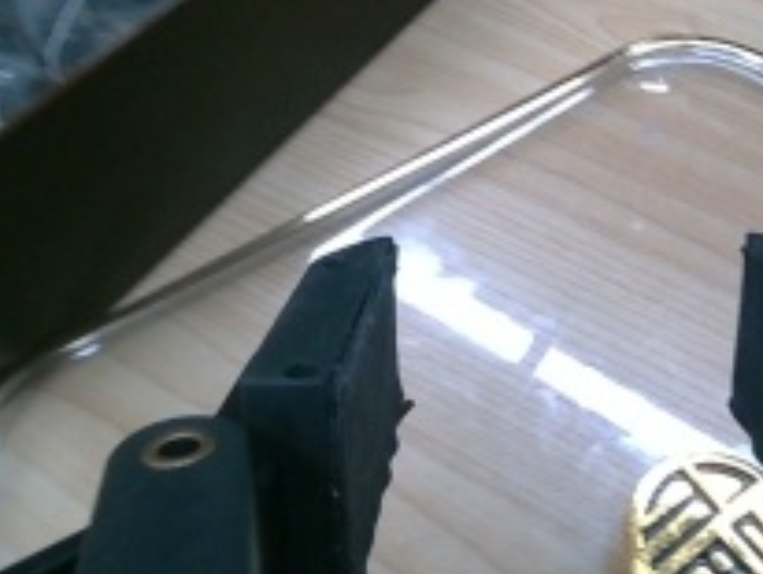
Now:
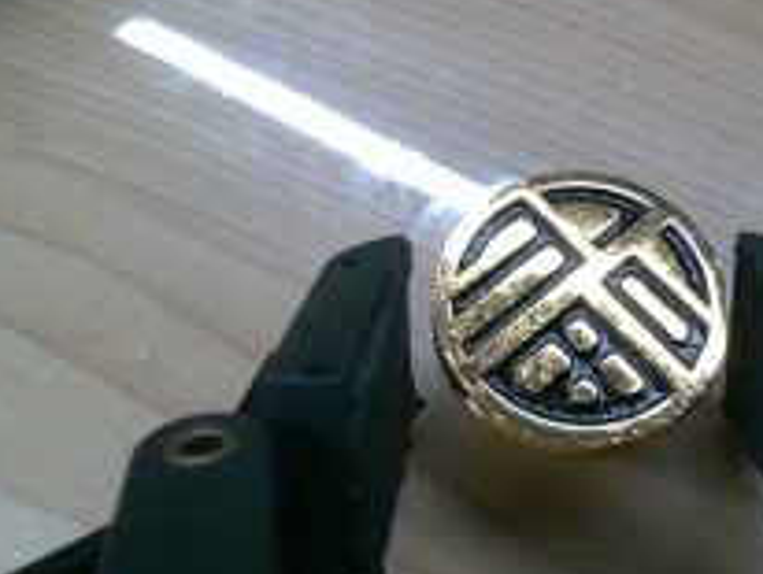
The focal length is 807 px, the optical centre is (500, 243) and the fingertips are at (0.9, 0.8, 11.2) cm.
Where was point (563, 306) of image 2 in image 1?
[709, 542]
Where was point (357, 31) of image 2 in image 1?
[537, 310]
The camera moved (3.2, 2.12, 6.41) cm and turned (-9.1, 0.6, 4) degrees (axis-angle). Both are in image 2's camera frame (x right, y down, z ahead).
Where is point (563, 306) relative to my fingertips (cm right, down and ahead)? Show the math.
Same point in image 1: (709, 542)
Lens distortion: small
Without the rotation = (709, 542) rotated by (9.1, -0.6, -4) degrees = (706, 389)
Parallax in x = 706 - 563 = 143 px
Pixels from centre = 706 - 500 = 206 px
Depth = (focal length * move right - pixels from centre * move ahead) / parallax = (807 * 3.2 - 206 * 6.41) / 143 = (2582.4 - 1320.46) / 143 = 1261.94 / 143 = 8.8 cm
Right of the camera = (x - centre x) * depth / focal length = (563 - 500) * 8.8 / 807 = 0.7 cm
Down from the camera = (y - centre y) * depth / focal length = (306 - 243) * 8.8 / 807 = 0.7 cm
Offset = (right, down, depth) - fingertips = (0.7, 0.7, 8.8) - (0.9, 0.8, 11.2) = (-0.2, -0.1, -2.4) cm
Between the fingers? yes
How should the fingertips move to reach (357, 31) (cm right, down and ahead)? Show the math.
Same point in image 1: (537, 310)
Lens distortion: small
Without the rotation = (537, 310) rotated by (9.1, -0.6, -4) degrees = (529, 179)
Parallax in x = 529 - 357 = 172 px
Pixels from centre = 529 - 500 = 29 px
Depth = (focal length * move right - pixels from centre * move ahead) / parallax = (807 * 3.2 - 29 * 6.41) / 172 = (2582.4 - 185.89) / 172 = 2396.51 / 172 = 13.9 cm
Right of the camera = (x - centre x) * depth / focal length = (357 - 500) * 13.9 / 807 = -2.5 cm
Down from the camera = (y - centre y) * depth / focal length = (31 - 243) * 13.9 / 807 = -3.7 cm
Offset = (right, down, depth) - fingertips = (-2.5, -3.7, 13.9) - (0.9, 0.8, 11.2) = (-3.4, -4.5, 2.7) cm
Between the fingers? no
